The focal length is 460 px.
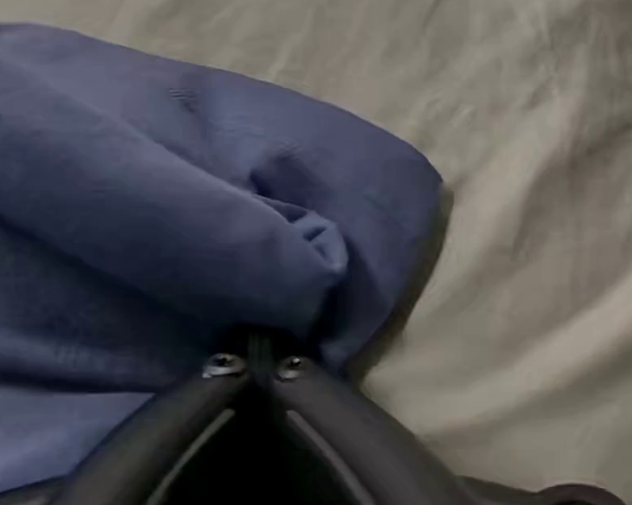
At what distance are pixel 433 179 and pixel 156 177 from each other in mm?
67

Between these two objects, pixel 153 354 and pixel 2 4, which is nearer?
pixel 153 354

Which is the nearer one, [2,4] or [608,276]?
[608,276]

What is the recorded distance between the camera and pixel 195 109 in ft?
0.379

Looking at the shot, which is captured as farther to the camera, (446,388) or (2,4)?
(2,4)

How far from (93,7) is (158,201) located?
10.1 cm

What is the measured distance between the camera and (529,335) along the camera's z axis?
0.108m

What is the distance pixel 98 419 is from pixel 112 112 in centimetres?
8.0

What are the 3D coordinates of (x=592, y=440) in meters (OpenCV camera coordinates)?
(0.071, 0.052, 0.101)

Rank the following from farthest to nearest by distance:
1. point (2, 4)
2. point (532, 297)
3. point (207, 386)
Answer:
point (2, 4)
point (532, 297)
point (207, 386)

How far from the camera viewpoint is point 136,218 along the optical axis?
9.0 cm

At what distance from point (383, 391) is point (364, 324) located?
1.7 cm

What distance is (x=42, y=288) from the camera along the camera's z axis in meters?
0.097

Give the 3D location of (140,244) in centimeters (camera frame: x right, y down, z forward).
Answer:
(-3.7, -0.1, 9.2)

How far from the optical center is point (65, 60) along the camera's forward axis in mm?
118

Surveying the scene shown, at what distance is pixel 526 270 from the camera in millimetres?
112

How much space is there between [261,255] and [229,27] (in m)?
0.081

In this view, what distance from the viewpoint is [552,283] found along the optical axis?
0.363 feet

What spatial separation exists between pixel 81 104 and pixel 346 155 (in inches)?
2.54

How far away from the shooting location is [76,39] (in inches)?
4.78

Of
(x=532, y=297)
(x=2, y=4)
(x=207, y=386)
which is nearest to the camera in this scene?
(x=207, y=386)

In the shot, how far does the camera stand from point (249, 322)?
104 millimetres

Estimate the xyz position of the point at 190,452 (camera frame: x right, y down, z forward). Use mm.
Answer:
(-20, 35, 72)
